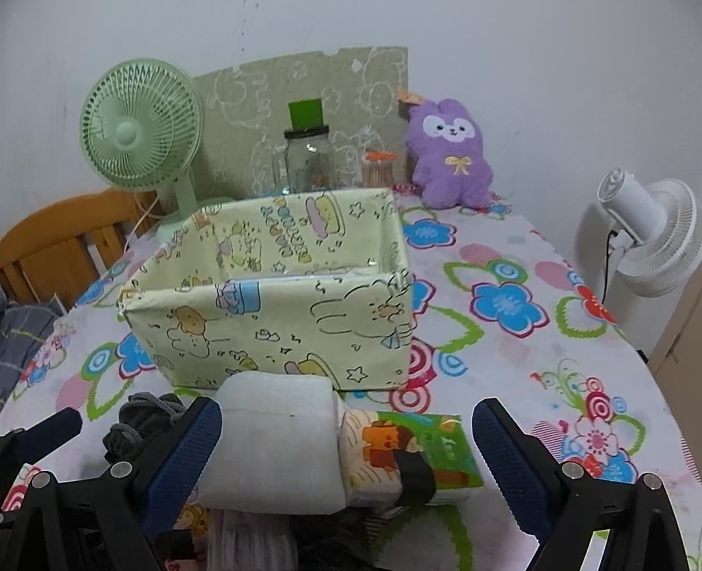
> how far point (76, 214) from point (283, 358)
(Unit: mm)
approximately 802 mm
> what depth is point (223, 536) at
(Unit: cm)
approximately 11.7 cm
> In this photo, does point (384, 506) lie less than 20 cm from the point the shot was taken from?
yes
